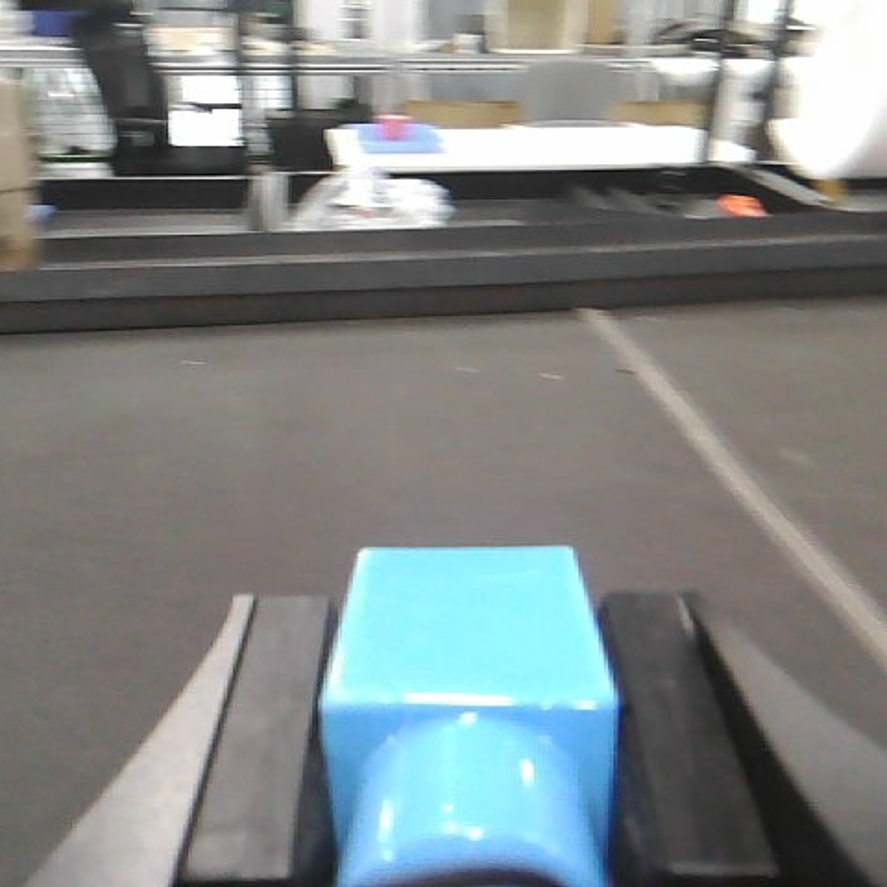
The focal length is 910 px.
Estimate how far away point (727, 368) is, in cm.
100.4
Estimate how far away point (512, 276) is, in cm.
107.6
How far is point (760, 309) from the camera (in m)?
1.167
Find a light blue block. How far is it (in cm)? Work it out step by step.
Position in the image: (470, 706)
Opposite edges: (322, 716), (616, 716)
Apparent size = 616 - 322 = 294 px
Actual size ≈ 3.0 cm
Depth = focal length * actual size / apparent size = 910 * 3.0 / 294 = 9.3 cm
